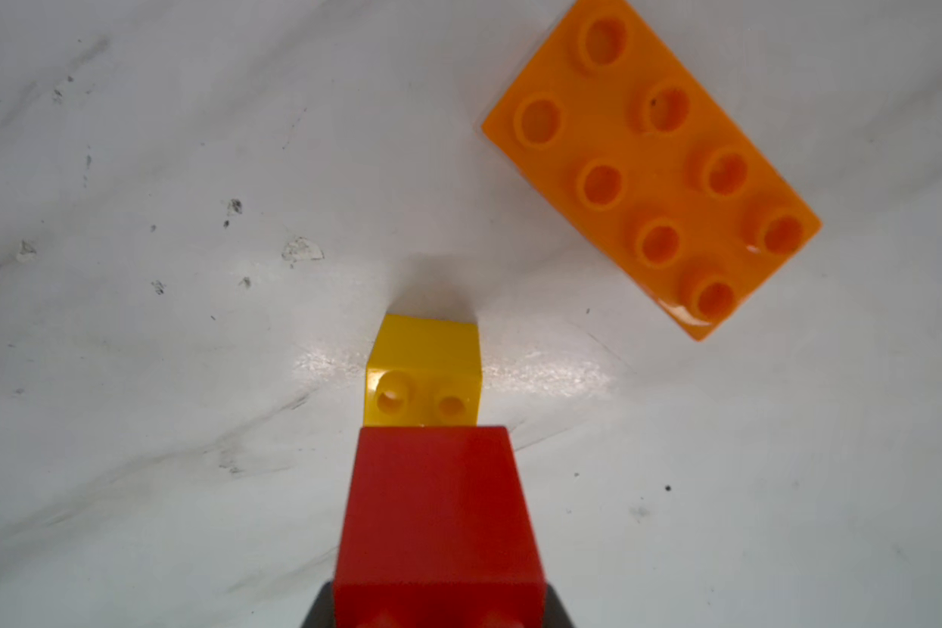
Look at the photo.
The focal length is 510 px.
In the real world, how long is the orange brick near (611, 129)? Measure in m. Round it. Answer in a sentence.
It's about 0.06 meters long.

Looking at this photo, what's the depth of the yellow brick near (424, 365)? Measure in m. Round it. Tell me briefly.
0.14 meters from the camera.

